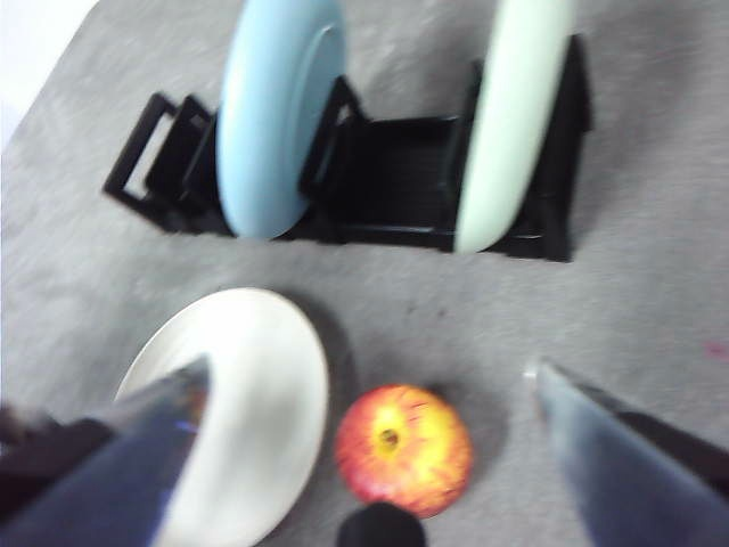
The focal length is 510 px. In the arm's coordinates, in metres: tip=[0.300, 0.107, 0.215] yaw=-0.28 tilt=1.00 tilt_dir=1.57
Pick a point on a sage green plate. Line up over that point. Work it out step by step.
Sage green plate: at (513, 114)
Spot straight below the gripper: (512, 498)
Offset right in the picture ≈ 0.046 m
Offset up in the picture ≈ 0.118 m
Picture right, in the arm's axes = (cos(yaw), sin(yaw)) = (cos(-0.28), sin(-0.28)) = (0.961, -0.276)
Picture up, in the arm's axes = (-sin(yaw), cos(yaw)) = (0.276, 0.961)
Move = offset right · picture right + offset up · picture up = 0.046 · (0.961, -0.276) + 0.118 · (0.276, 0.961) = (0.077, 0.101) m
Goal = tip + move = (0.300, 0.107) + (0.077, 0.101) = (0.377, 0.208) m
Distance to move = √(0.077² + 0.101²) = 0.127 m
Lined up before moving (within 0.02 m)? 0.127 ≥ 0.02, so no
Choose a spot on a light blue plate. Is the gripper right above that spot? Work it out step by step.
Light blue plate: at (280, 109)
Spot straight below the gripper: (512, 498)
Offset right in the picture ≈ -0.079 m
Offset up in the picture ≈ 0.189 m
Picture right, in the arm's axes = (cos(yaw), sin(yaw)) = (cos(-0.28), sin(-0.28)) = (0.961, -0.276)
Picture up, in the arm's axes = (-sin(yaw), cos(yaw)) = (0.276, 0.961)
Move = offset right · picture right + offset up · picture up = -0.079 · (0.961, -0.276) + 0.189 · (0.276, 0.961) = (-0.024, 0.203) m
Goal = tip + move = (0.300, 0.107) + (-0.024, 0.203) = (0.276, 0.310) m
Distance to move = √((-0.024)² + 0.203²) = 0.204 m
Lined up (within 0.02 m)? 0.204 ≥ 0.02, so no
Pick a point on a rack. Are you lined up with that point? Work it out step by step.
Rack: at (388, 184)
Spot straight below the gripper: (512, 498)
Offset right in the picture ≈ -0.065 m
Offset up in the picture ≈ 0.244 m
Picture right, in the arm's axes = (cos(yaw), sin(yaw)) = (cos(-0.28), sin(-0.28)) = (0.961, -0.276)
Picture up, in the arm's axes = (-sin(yaw), cos(yaw)) = (0.276, 0.961)
Move = offset right · picture right + offset up · picture up = -0.065 · (0.961, -0.276) + 0.244 · (0.276, 0.961) = (0.005, 0.252) m
Goal = tip + move = (0.300, 0.107) + (0.005, 0.252) = (0.305, 0.359) m
Distance to move = √(0.005² + 0.252²) = 0.252 m
Lined up (within 0.02 m)? 0.252 ≥ 0.02, so no
